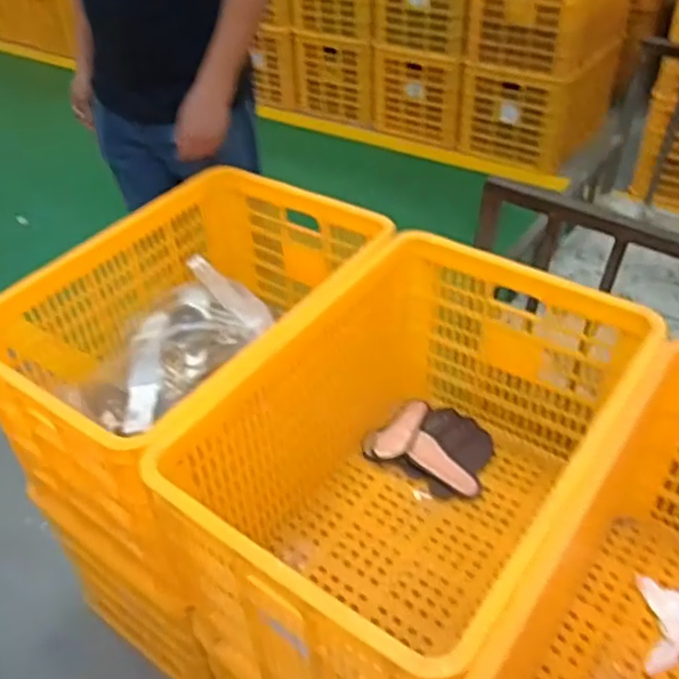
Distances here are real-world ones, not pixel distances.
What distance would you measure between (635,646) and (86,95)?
144.9cm

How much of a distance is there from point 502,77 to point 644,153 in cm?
59.4

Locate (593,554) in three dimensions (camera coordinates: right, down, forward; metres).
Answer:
(0.387, 0.327, 1.107)

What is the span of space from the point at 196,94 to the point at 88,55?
1.154 ft

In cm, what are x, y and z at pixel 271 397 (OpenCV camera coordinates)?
(-9.8, 8.2, 99.3)

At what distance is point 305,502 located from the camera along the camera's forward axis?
1.16 meters

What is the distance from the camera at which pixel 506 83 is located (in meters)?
2.62

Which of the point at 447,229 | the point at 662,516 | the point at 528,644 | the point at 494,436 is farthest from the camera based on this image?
the point at 447,229

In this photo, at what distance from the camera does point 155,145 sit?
1461 millimetres

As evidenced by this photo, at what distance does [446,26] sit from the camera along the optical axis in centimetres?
263.3

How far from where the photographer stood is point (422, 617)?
104.3 centimetres

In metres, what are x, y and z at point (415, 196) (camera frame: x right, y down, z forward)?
(0.280, -0.528, 2.584)

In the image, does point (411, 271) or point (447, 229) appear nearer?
point (411, 271)

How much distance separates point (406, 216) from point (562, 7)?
0.86 meters

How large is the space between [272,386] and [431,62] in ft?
7.12

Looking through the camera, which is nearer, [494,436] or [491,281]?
[491,281]

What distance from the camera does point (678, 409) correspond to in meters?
0.99

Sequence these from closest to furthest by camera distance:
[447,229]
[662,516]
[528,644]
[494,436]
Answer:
1. [528,644]
2. [662,516]
3. [494,436]
4. [447,229]

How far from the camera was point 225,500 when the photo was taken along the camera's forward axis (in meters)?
0.97

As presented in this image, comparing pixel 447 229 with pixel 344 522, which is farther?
pixel 447 229

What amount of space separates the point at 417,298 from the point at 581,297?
291 mm

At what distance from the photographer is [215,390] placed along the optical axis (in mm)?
893

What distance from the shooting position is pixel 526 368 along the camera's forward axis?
3.793 ft
